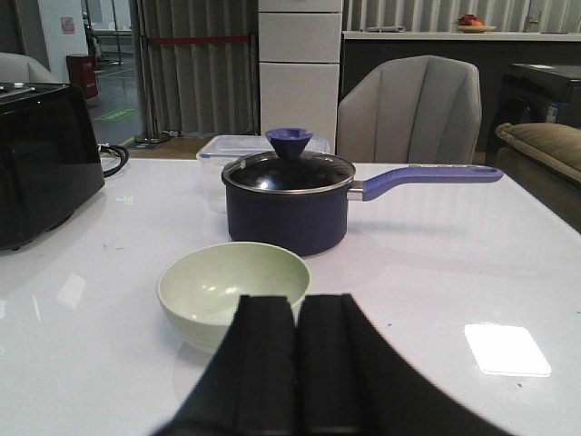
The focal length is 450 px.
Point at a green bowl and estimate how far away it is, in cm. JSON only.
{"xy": [231, 291], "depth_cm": 46.6}
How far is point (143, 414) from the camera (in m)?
0.330
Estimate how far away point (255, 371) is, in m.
0.082
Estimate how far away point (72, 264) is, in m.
0.533
